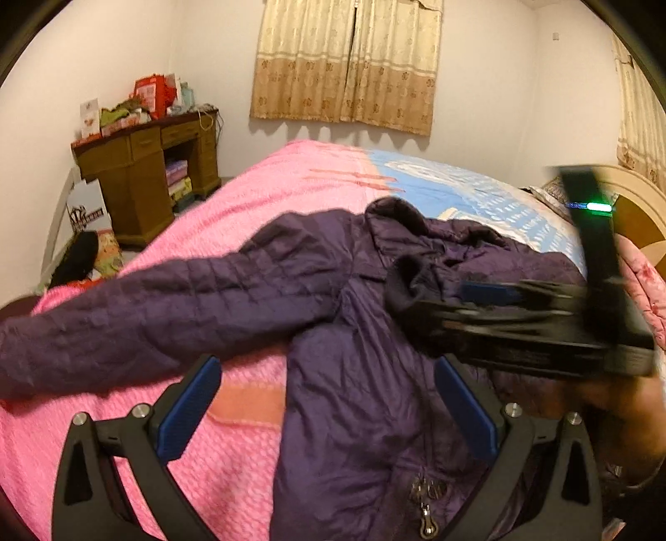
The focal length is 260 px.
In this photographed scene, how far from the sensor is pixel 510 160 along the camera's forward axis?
63.85 inches

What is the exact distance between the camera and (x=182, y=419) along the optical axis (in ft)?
0.226

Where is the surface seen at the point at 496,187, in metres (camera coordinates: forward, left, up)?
(0.931, -0.809, 0.449)

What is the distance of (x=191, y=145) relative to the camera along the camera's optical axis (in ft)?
4.850

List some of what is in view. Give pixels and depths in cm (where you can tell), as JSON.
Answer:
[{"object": "wooden headboard", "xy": [637, 217]}, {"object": "brown wooden desk", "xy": [146, 175], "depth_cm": 104.8}, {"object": "blue patterned sheet", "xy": [458, 187], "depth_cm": 74.8}, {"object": "pink textured cover", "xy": [233, 450], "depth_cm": 13.7}, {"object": "dark purple quilted jacket", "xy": [358, 375], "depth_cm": 17.8}]

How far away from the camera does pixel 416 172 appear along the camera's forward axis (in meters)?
0.824

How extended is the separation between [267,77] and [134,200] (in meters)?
1.313

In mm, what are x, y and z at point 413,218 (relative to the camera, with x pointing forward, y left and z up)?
(352, -133, 97)

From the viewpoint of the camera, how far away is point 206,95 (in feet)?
4.968

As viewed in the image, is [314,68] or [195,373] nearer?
[195,373]

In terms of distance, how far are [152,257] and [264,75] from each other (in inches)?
75.00

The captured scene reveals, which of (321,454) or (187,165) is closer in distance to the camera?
(321,454)

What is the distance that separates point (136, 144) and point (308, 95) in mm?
1252

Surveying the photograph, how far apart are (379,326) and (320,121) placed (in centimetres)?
196.4

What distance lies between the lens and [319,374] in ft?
0.571

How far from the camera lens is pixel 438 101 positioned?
4.806 feet

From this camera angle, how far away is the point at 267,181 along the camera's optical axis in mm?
542

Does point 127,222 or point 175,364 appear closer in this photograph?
point 175,364
